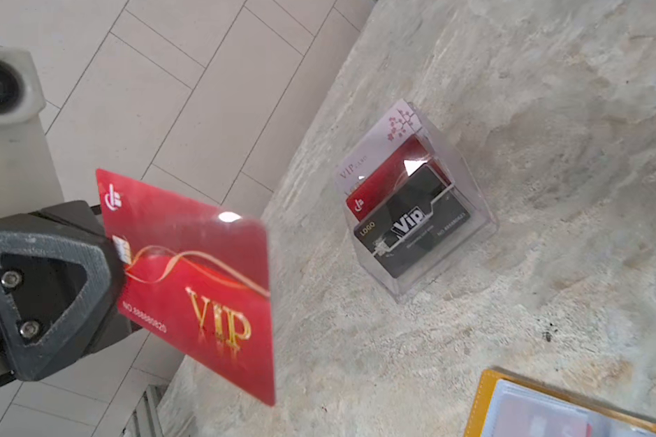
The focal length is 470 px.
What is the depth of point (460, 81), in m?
0.49
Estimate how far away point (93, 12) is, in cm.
65.5
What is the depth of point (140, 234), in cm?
15.8
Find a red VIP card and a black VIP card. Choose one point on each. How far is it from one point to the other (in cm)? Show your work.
Red VIP card: pixel (193, 251), depth ≈ 14.2 cm
Black VIP card: pixel (421, 213), depth ≈ 38.4 cm
Offset in the image plane ≈ 10.4 cm
Depth offset = 38.4 − 14.2 = 24.2 cm
Straight-line distance = √(offset in the image plane² + depth offset²) = √(10.4² + 24.2²) = 26.3 cm
